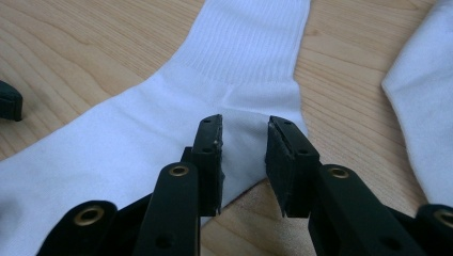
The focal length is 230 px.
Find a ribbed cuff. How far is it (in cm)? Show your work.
Pixel: (239, 48)
Edge pixels: (185, 41), (299, 41)
Span in pixels = 299 - 185 = 114 px
Real span ≈ 7.1 cm
Distance from the camera = focal length * real span / span in pixels = 230 * 7.1 / 114 = 14.3 cm
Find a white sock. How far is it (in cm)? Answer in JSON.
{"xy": [417, 83], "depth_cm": 11.4}
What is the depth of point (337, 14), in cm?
16.0
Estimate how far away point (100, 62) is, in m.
0.15
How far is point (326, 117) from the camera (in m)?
0.12
